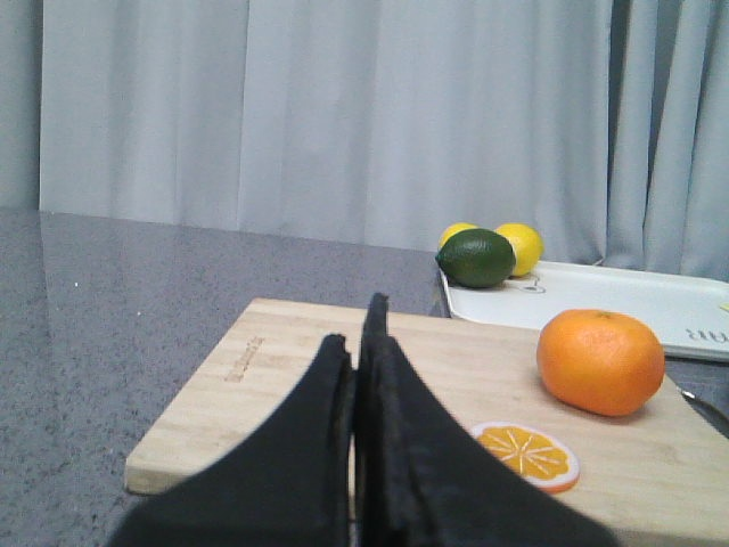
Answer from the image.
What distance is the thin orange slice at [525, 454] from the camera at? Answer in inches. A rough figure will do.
roughly 11 in
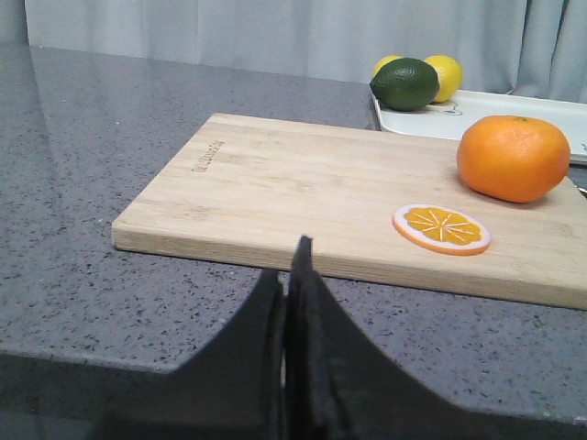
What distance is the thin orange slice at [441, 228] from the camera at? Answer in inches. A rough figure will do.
roughly 11 in
